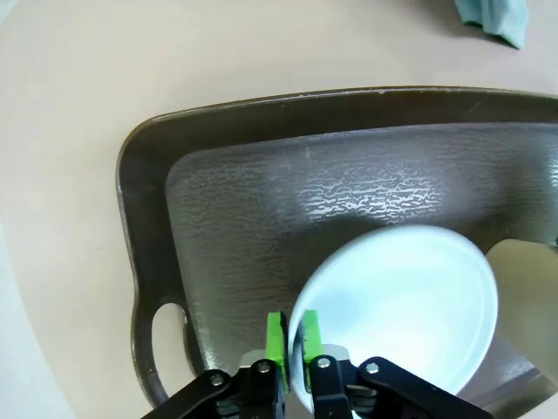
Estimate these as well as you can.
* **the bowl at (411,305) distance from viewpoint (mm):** 153
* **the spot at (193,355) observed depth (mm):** 184
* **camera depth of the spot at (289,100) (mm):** 160
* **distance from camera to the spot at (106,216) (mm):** 161
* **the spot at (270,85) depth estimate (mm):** 162
